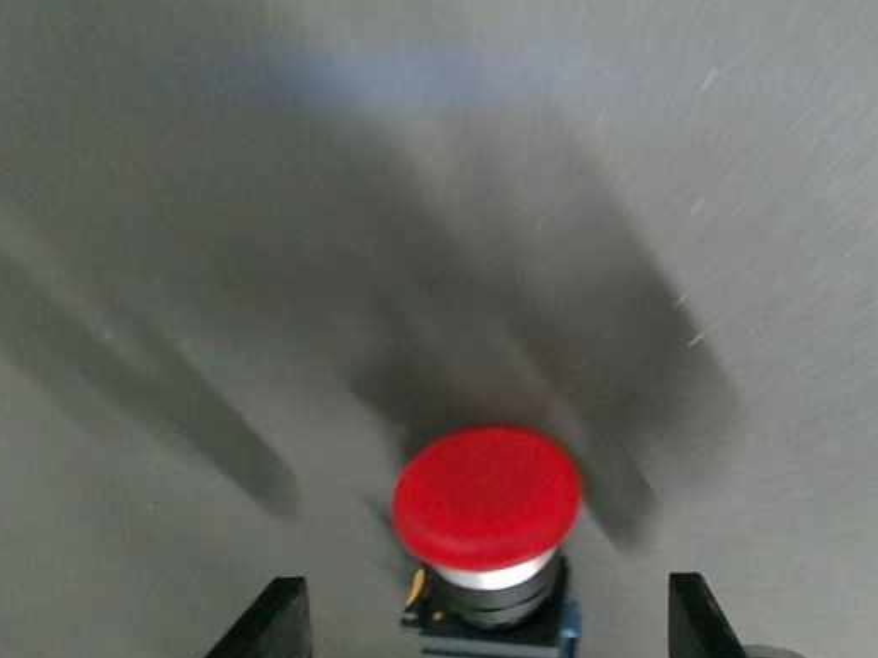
Looking at this frame, how far are the fingertips from the red-capped button seen at (x=489, y=556)?
A) 5.0 cm
B) 3.5 cm
A
